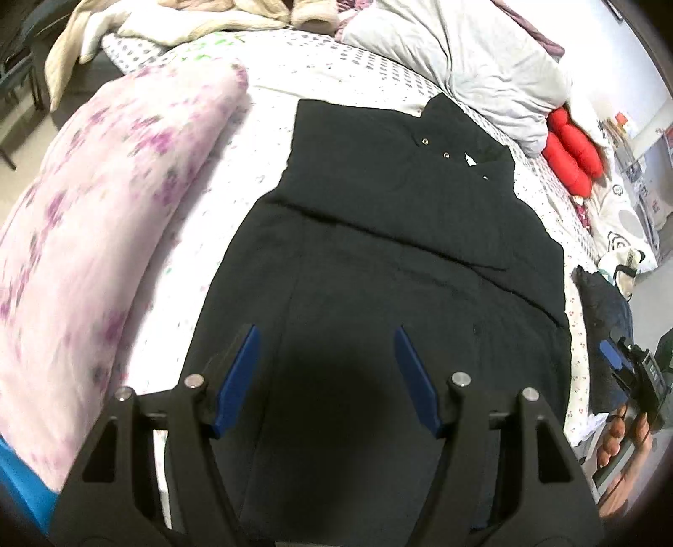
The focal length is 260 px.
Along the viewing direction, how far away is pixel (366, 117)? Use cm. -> About 37.4 cm.
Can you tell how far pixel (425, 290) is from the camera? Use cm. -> I'd say 29.6 cm.
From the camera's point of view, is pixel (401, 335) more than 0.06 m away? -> yes
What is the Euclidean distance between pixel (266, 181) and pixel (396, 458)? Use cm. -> Roughly 36.0 cm.
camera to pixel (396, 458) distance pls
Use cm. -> Roughly 20.9 cm from the viewpoint.
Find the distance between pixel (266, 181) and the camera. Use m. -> The depth is 0.310 m.
